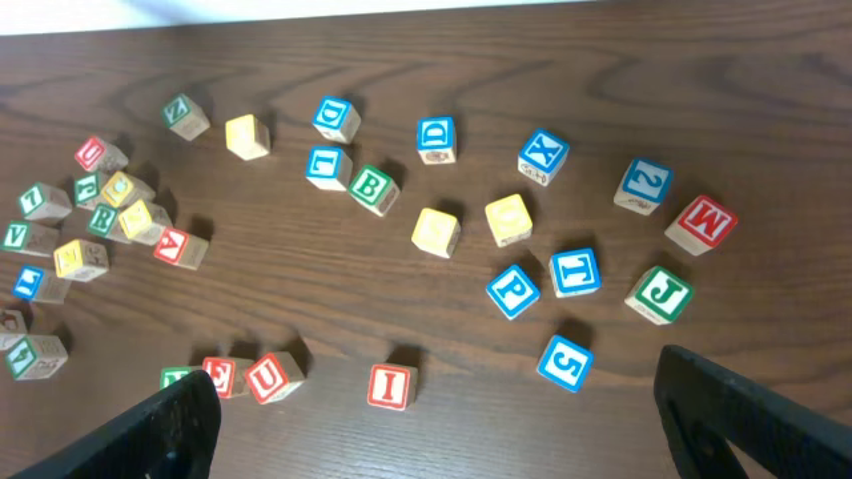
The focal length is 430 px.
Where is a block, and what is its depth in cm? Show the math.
Pixel: (658, 298)
Edge pixels: (645, 317), (674, 276)
Size in the image = sqrt((674 - 645)^2 + (317 - 276)^2) = 50 px
Actual size ≈ 3.6 cm
Distance from the camera = focal length * actual size / size in the image = 430 * 3.6 / 50 = 31.0 cm
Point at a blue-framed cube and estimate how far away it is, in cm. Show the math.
Pixel: (513, 292)
Edge pixels: (499, 275), (526, 308)
Size in the image = sqrt((526 - 499)^2 + (308 - 275)^2) = 43 px
Actual size ≈ 3.1 cm
Distance from the camera = focal length * actual size / size in the image = 430 * 3.1 / 43 = 31.0 cm
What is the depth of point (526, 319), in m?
0.35
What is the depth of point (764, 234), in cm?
32.6
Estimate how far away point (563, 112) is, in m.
0.38
